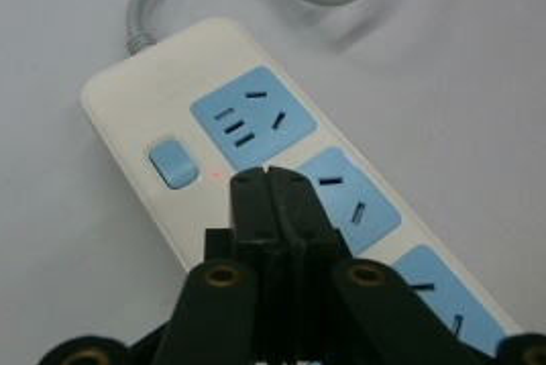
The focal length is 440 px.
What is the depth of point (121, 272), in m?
0.16
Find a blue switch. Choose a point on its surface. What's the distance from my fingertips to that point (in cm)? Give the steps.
Where the fingertips would meet: pixel (270, 198), depth ~ 11.2 cm
Blue switch: pixel (172, 160), depth ~ 15.1 cm
Forward = object depth - fingertip depth = 15.1 - 11.2 = 3.9 cm
Right of the fingertips ~ -3.0 cm
Down from the fingertips ~ -1.1 cm
Total distance = sqrt(forward**2 + right**2 + down**2) = sqrt(3.9**2 + (-3.0)**2 + (-1.1)**2) = 5.0 cm
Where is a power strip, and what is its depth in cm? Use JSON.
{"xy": [202, 113], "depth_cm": 15.9}
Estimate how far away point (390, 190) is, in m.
0.15
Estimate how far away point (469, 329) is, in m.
0.12
